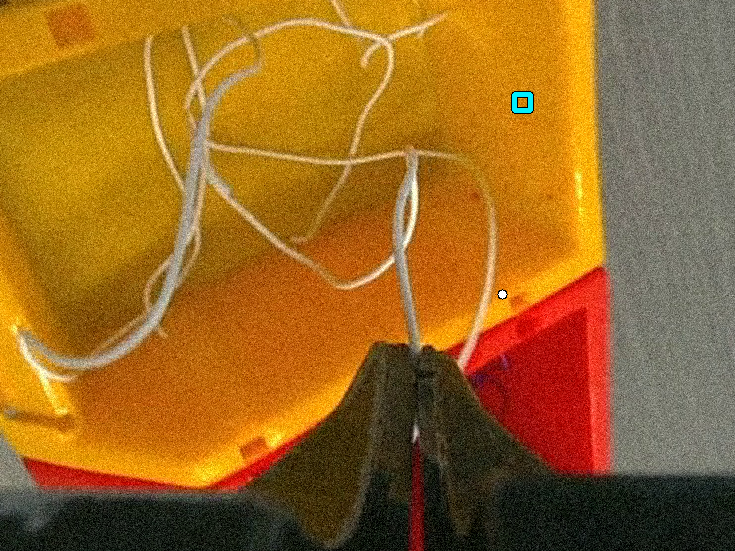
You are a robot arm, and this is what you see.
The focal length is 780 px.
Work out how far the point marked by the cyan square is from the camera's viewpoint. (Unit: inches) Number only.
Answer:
8.9
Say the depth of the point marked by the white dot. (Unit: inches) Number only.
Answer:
9.1
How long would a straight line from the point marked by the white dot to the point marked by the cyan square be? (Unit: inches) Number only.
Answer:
2.2
